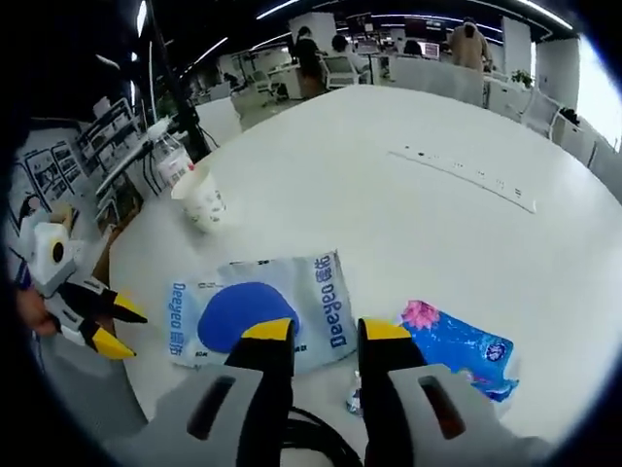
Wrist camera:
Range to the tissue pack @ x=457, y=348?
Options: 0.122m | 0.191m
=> 0.122m
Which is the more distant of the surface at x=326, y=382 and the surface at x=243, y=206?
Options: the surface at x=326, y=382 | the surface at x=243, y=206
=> the surface at x=243, y=206
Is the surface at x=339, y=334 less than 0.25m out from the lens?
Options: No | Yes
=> Yes
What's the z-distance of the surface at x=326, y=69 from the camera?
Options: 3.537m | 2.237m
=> 2.237m
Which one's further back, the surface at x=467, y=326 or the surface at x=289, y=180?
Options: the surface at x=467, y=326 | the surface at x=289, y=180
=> the surface at x=289, y=180
